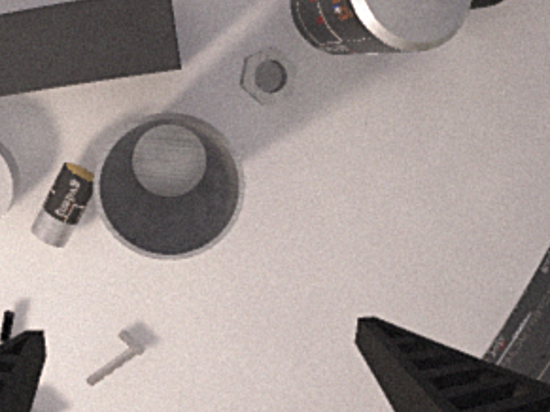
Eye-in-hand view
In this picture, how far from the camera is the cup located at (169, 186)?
roughly 0.342 meters
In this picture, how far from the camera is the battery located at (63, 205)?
roughly 0.310 meters
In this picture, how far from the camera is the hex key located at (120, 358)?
roughly 0.366 meters
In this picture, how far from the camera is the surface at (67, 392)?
roughly 0.373 meters
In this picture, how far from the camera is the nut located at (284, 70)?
roughly 0.329 meters
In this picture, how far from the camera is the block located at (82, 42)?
roughly 0.279 meters
